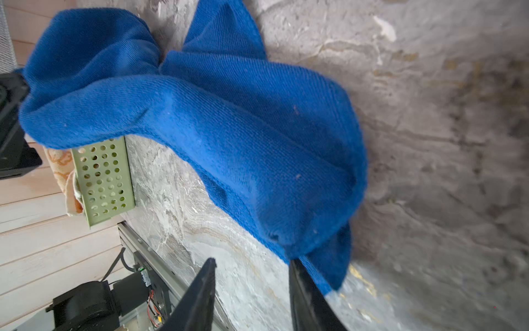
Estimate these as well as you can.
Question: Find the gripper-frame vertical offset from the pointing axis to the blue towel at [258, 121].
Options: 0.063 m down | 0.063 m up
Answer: 0.063 m up

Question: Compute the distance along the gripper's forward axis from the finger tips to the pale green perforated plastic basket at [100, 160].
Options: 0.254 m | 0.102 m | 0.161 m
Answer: 0.254 m

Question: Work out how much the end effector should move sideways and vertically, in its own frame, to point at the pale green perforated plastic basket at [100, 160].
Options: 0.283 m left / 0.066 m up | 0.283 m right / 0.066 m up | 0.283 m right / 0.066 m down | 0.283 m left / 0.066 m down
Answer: 0.283 m left / 0.066 m down

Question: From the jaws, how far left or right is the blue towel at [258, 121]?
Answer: 0.004 m right.

